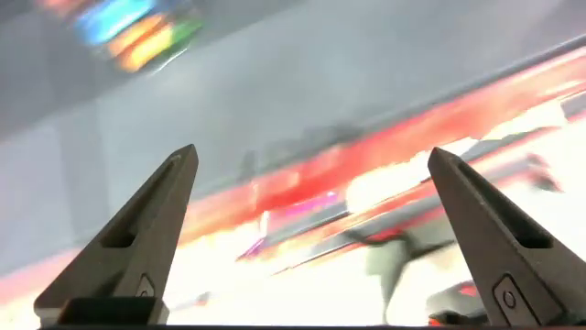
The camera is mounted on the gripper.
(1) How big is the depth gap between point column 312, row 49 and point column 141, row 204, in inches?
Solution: About 6.5 inches
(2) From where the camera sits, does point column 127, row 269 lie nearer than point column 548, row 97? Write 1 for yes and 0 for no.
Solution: 1
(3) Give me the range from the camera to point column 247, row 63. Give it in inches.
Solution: About 10.4 inches
